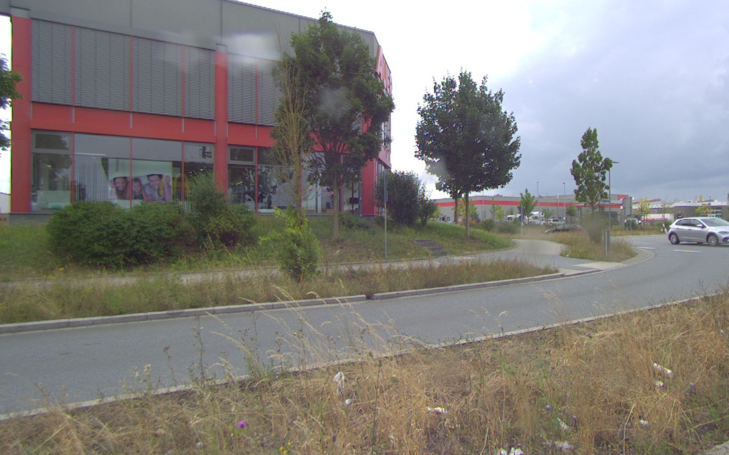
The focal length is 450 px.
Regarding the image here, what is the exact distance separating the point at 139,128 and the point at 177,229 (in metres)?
8.96

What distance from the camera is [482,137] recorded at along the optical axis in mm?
20744

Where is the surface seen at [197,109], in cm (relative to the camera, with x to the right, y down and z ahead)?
(-816, -560, 2249)

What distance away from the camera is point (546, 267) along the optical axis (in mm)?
13120

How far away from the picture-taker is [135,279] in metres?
9.80

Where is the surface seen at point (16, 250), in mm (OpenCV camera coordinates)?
(-10213, 643, 13717)

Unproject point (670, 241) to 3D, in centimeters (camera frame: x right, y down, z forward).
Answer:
(1593, 71, 2318)

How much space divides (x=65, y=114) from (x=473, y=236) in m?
19.5

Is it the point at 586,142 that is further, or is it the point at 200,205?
the point at 586,142

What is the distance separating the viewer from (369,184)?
26115 mm

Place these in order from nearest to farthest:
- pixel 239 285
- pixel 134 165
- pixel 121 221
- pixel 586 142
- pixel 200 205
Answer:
pixel 239 285 → pixel 121 221 → pixel 200 205 → pixel 134 165 → pixel 586 142

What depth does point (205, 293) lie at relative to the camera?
28.5 feet

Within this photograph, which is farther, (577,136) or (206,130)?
(577,136)

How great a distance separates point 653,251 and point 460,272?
12.2m

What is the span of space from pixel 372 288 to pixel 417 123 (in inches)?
527

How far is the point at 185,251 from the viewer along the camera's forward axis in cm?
1541

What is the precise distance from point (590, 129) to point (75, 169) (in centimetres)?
2672

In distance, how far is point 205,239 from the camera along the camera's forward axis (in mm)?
15861

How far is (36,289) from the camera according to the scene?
7630mm

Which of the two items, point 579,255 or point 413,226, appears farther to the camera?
point 413,226

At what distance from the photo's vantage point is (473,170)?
21.8m

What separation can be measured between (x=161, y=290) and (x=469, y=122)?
16.0 metres

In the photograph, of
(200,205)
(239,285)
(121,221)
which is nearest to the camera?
(239,285)
